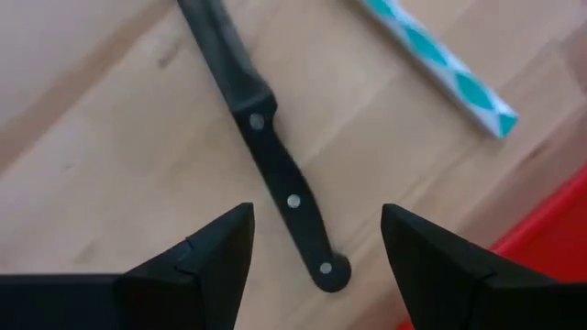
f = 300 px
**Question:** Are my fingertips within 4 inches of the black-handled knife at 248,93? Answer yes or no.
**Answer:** Yes

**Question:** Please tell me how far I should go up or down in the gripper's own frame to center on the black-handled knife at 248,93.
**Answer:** Up by 1.6 inches

